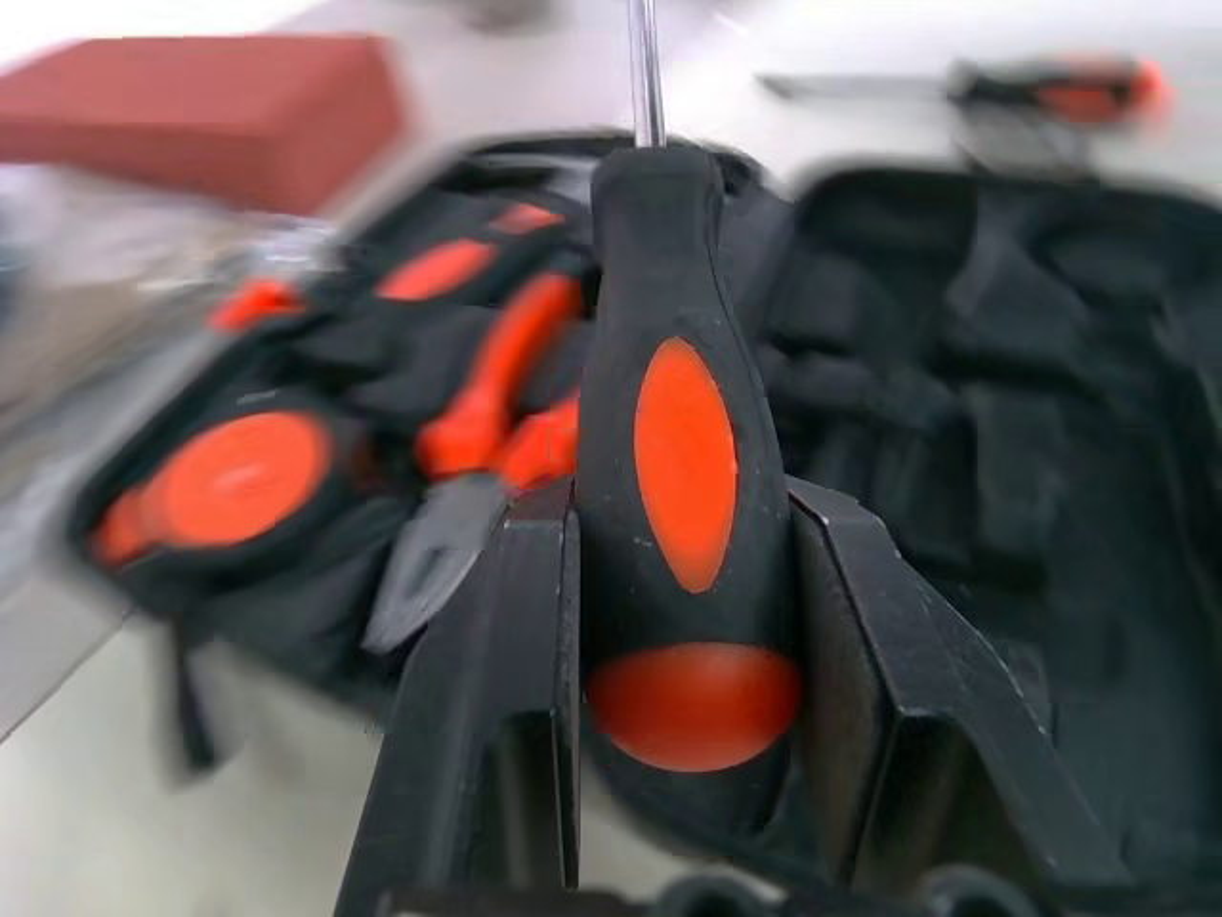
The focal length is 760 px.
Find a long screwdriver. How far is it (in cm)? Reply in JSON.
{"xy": [682, 488], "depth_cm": 7.7}
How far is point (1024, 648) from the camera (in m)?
0.152
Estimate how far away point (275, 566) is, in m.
0.171
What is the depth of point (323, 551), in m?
0.177
